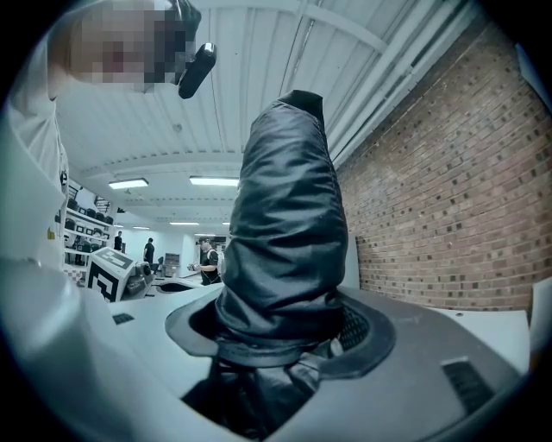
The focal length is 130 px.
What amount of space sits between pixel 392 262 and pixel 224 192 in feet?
11.846

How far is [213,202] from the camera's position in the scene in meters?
3.617

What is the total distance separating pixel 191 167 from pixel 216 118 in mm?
1284

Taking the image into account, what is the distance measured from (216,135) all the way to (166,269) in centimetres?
671.4

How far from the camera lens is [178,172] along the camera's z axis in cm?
222.9

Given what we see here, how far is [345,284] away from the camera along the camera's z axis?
4.104ft

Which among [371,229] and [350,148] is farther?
[350,148]

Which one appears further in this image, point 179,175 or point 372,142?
point 179,175

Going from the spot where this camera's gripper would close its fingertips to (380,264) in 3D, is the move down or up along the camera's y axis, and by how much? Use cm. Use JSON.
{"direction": "down", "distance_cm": 41.2}

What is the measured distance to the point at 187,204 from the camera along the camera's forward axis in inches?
134.96

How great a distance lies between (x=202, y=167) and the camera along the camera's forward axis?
2239 mm

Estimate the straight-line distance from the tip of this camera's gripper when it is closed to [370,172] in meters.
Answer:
1.675

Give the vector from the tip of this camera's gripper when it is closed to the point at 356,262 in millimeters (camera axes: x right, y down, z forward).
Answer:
(936, 443, 1248)

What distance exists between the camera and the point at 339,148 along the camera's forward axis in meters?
1.420

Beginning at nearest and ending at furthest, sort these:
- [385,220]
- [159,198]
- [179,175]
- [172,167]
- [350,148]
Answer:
[385,220] → [350,148] → [172,167] → [179,175] → [159,198]

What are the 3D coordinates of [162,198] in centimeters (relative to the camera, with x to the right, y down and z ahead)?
(-353.2, -67.2, 317.2)

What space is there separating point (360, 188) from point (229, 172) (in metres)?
2.361

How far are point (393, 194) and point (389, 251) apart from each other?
554 millimetres

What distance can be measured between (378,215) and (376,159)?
618mm

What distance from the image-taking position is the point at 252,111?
1308 mm

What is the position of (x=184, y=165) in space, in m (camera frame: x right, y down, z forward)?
(-1.531, -0.894, 1.755)

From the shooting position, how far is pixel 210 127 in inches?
56.65

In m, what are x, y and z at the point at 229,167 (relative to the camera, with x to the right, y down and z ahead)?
(-0.938, -1.018, 2.345)

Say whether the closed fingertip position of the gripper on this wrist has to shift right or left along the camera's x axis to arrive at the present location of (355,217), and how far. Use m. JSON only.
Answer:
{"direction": "right", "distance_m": 1.002}

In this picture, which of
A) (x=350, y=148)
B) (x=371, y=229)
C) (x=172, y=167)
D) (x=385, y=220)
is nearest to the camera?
(x=385, y=220)

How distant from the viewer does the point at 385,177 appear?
106.4 centimetres

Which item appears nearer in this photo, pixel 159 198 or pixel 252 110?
pixel 252 110
